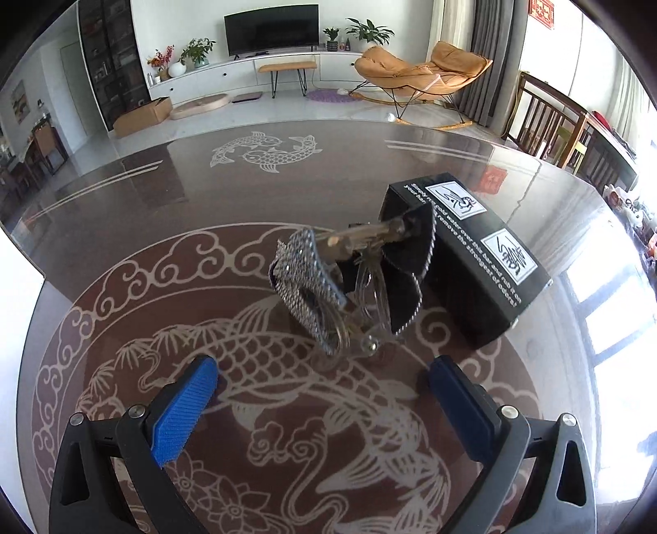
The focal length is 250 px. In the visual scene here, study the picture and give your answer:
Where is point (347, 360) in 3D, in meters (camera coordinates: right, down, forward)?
(0.013, 0.037, 0.119)

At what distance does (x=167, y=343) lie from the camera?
4.82 inches

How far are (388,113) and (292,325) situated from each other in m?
1.893

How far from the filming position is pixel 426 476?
86 millimetres

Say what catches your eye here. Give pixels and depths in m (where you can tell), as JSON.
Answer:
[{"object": "black box", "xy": [476, 251], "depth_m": 0.108}, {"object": "hair clip", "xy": [349, 279]}]

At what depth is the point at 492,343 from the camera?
0.392ft

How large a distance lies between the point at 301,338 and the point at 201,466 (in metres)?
0.085

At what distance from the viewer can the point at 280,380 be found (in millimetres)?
114

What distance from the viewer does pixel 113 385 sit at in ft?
0.347

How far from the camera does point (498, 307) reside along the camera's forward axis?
9.2cm

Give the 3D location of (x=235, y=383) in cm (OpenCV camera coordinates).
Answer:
(-4.2, 4.8, 11.3)

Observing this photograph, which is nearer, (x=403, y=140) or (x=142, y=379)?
(x=142, y=379)

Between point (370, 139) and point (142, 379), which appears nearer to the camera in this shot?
point (142, 379)

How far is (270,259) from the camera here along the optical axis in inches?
6.01

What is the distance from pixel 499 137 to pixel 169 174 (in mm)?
2467

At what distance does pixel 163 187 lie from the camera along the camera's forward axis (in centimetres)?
20.4

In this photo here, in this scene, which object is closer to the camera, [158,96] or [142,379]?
[142,379]
